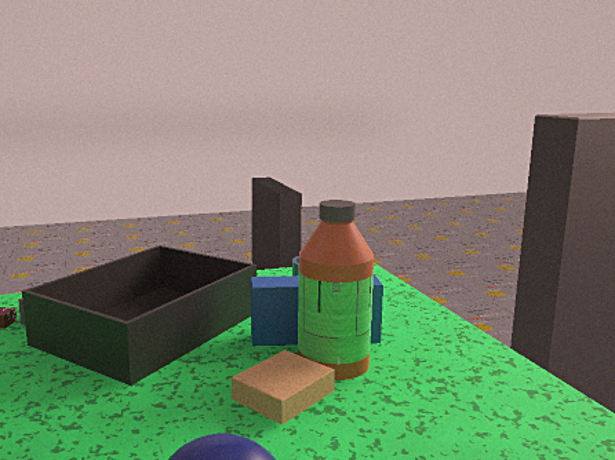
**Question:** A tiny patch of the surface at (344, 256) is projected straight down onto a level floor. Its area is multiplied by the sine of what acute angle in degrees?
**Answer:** ~33°

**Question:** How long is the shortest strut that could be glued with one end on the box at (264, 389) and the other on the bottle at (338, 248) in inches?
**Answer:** ~0.4 inches

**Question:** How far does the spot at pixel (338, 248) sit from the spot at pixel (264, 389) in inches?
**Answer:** ~4.9 inches

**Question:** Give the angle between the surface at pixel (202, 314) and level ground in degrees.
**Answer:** ~90°

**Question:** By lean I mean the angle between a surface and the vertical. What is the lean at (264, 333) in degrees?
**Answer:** ~0°

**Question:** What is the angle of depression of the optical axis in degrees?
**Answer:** ~14°

